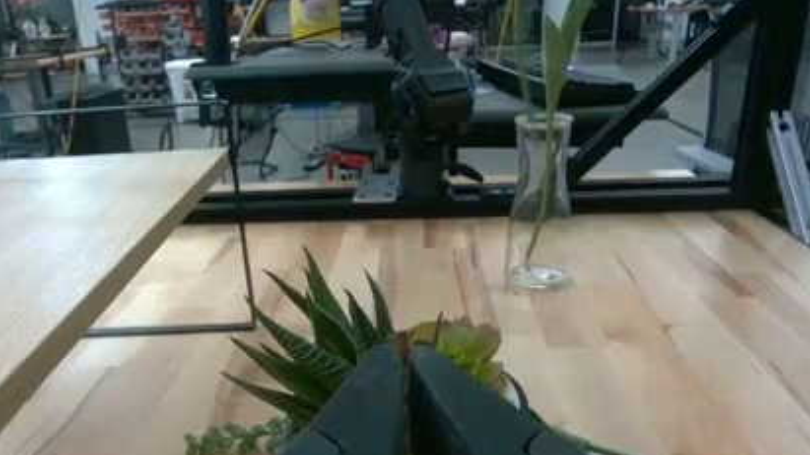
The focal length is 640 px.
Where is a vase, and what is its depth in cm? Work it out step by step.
Pixel: (535, 272)
Edge pixels: (536, 288), (539, 113)
Span in the image = √((539 − 536)² + (288 − 113)²) = 175 px
Physical span ≈ 15.7 cm
Depth = focal length × physical span ÷ span in the image = 640 × 15.7 ÷ 175 = 57.4 cm
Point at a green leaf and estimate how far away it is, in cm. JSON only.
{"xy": [282, 367], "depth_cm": 30.3}
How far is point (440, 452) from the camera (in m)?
0.08
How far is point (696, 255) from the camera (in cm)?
62.8
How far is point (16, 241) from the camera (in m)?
0.31
